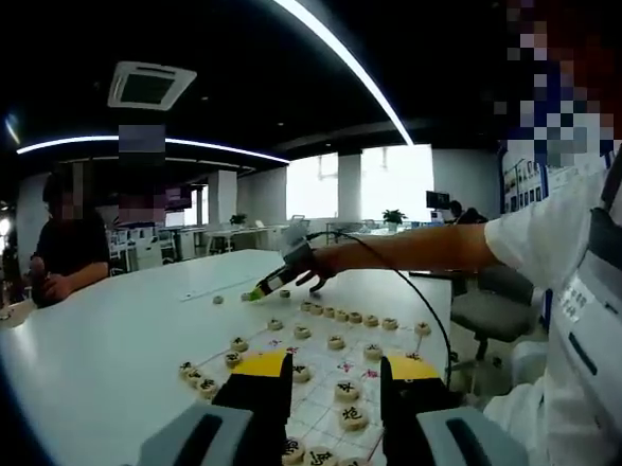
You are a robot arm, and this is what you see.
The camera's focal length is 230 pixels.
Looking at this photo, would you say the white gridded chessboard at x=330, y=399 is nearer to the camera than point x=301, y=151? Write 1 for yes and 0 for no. 1
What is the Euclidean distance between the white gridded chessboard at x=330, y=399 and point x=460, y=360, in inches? About 56.4 inches
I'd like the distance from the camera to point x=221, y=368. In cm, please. About 24.5 centimetres
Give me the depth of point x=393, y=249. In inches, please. About 16.9 inches
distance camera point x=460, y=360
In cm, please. About 104.1 centimetres
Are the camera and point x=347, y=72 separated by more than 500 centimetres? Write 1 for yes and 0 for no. 0
